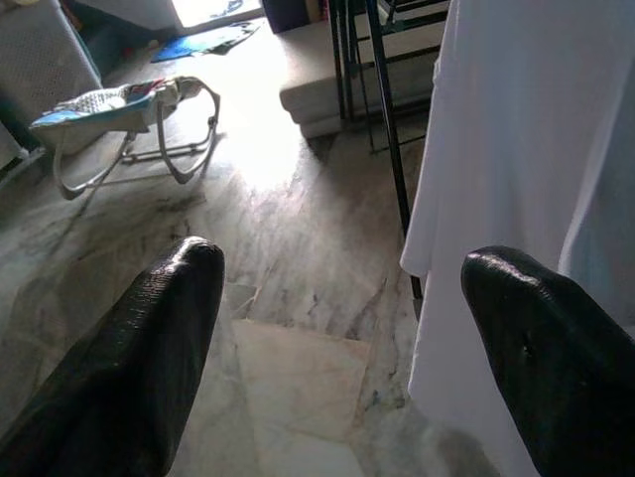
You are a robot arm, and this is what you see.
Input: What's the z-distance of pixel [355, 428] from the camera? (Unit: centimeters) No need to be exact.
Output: 74
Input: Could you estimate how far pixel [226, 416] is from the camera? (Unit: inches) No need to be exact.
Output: 31
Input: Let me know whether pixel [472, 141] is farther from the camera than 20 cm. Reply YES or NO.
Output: YES
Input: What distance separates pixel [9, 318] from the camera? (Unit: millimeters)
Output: 1085
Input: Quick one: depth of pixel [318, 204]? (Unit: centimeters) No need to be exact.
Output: 115
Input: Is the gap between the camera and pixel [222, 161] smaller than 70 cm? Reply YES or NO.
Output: NO
